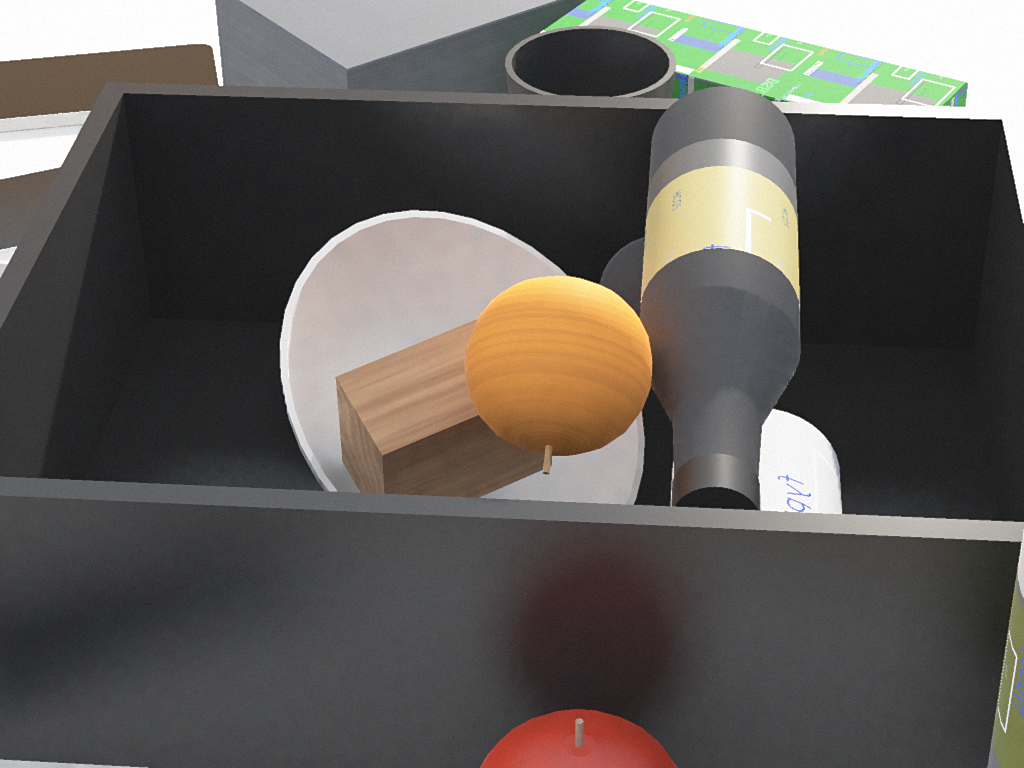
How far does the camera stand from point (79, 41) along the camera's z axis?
127.9 cm

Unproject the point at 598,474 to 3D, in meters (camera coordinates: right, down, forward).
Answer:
(0.036, 0.037, 0.898)

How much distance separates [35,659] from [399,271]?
23.3 centimetres

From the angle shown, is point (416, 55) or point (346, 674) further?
point (416, 55)

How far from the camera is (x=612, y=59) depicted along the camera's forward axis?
1031mm

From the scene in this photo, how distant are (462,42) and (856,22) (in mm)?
284

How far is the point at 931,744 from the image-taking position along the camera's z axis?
74.1 centimetres

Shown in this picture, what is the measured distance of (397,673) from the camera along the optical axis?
745mm

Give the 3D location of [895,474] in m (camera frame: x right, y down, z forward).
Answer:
(0.161, 0.038, 0.915)

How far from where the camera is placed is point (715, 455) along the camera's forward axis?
738 millimetres

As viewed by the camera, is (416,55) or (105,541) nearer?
(105,541)

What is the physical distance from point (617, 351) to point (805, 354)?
254 millimetres

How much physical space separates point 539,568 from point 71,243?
28.1 cm

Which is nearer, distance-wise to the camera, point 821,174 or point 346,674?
point 346,674

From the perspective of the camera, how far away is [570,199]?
0.967m

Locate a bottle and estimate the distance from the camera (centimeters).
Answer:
(721,286), 78.9 centimeters

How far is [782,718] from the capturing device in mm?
740

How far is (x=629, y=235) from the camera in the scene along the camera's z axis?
3.197ft
